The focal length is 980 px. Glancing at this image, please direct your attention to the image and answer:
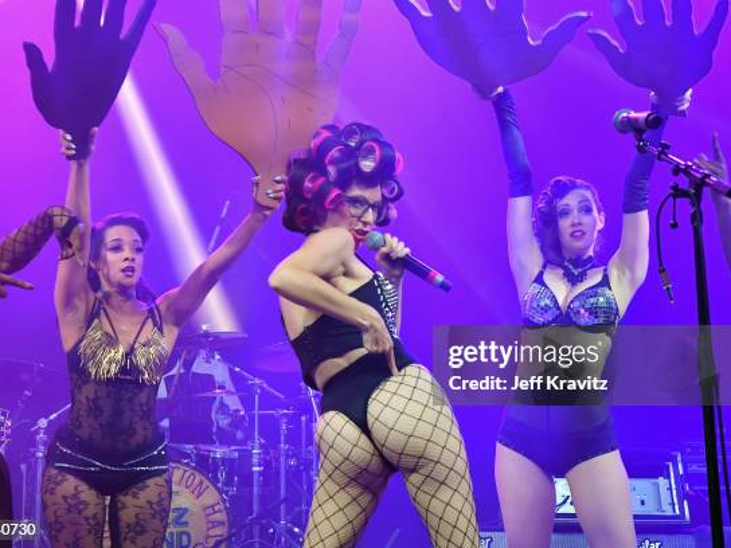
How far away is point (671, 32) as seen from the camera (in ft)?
14.1

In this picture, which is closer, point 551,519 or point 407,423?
point 407,423

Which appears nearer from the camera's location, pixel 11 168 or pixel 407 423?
pixel 407 423

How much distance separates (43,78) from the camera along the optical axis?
437 centimetres

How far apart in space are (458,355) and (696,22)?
1872mm

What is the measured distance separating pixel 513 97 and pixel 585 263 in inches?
32.4

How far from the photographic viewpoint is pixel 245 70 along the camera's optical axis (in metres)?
4.40

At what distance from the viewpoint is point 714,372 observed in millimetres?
3145

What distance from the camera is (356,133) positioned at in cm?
376

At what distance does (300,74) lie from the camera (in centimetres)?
441

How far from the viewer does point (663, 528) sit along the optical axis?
4.09m

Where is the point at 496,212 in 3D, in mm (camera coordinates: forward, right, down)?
(4324, 581, -271)

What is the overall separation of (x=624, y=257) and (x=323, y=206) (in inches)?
55.0

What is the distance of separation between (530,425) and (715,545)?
1099 millimetres

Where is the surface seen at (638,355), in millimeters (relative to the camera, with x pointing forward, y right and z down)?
(4164, 1166, 347)

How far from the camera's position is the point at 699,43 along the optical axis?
4315 mm

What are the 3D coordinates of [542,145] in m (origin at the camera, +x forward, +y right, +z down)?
(4.34, 0.79, -0.57)

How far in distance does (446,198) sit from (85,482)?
1.97 metres

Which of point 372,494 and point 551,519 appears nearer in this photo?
point 372,494

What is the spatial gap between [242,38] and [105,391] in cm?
169

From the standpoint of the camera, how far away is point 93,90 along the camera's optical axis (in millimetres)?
4343
